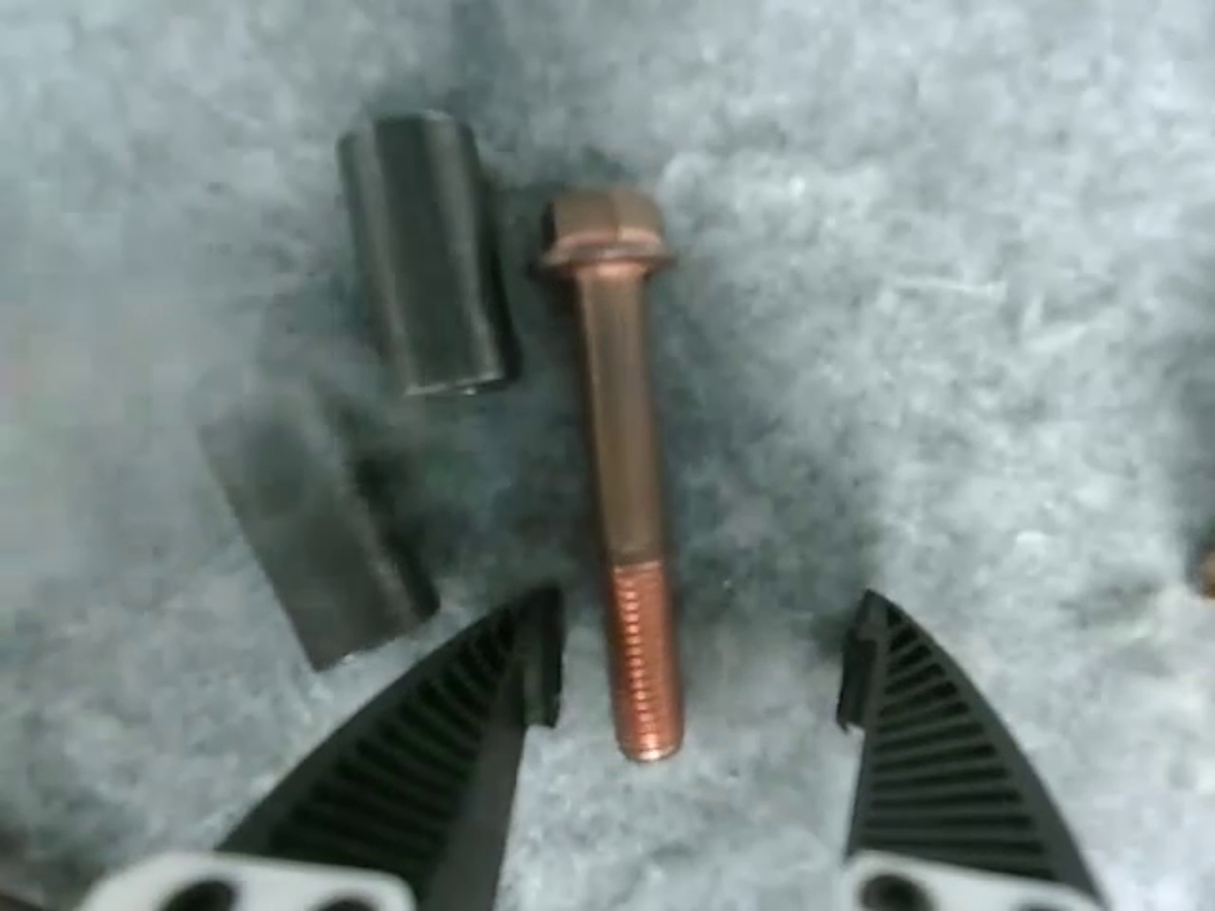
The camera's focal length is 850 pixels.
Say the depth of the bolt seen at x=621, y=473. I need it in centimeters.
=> ~11.0 centimeters
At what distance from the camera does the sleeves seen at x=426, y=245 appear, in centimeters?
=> ~10.5 centimeters
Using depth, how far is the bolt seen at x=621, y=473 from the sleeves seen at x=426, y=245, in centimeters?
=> ~3.7 centimeters
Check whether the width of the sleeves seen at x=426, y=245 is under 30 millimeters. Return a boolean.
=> true
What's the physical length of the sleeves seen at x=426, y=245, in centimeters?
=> ~3.4 centimeters
